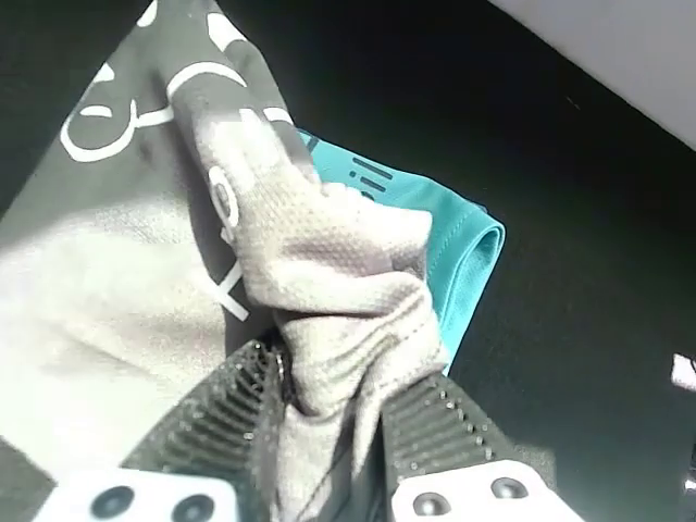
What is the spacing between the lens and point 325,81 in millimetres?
263

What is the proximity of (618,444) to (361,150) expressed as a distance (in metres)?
0.257

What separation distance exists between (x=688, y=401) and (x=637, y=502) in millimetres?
82

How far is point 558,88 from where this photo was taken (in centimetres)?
32.5

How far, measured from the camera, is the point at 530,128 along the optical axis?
31.5cm

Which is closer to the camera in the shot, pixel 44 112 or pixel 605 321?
pixel 44 112

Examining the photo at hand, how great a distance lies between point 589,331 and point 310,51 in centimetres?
25.3

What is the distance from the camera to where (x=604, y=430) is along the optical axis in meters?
0.325

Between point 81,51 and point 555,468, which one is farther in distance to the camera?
point 555,468

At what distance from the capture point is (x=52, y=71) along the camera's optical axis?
0.710 feet

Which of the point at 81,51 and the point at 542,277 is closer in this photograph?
the point at 81,51

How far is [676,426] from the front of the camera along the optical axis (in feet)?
1.139

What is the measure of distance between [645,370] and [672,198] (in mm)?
126

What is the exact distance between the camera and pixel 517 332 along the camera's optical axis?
1.021 feet

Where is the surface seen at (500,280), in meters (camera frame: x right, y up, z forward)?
(0.097, -0.016, 0.303)

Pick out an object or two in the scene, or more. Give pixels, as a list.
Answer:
- teal shirt [462,266]
- grey shirt [132,273]

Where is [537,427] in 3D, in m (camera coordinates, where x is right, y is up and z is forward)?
(0.123, -0.109, 0.313)

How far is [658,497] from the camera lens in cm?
33.8
